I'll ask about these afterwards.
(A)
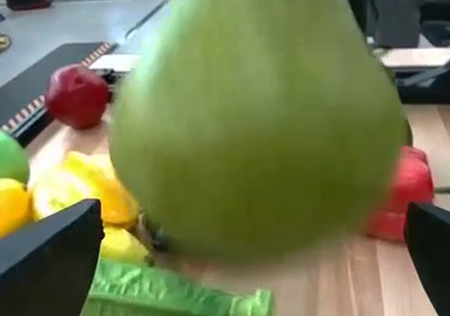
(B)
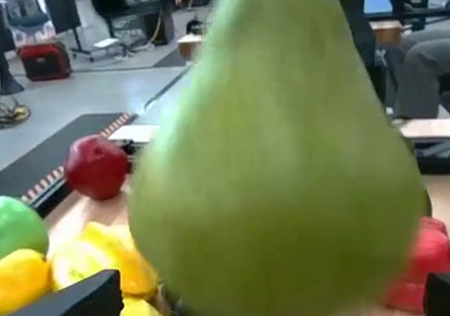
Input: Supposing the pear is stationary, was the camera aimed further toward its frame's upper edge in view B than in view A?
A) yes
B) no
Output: A
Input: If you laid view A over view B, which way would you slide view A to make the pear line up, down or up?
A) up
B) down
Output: B
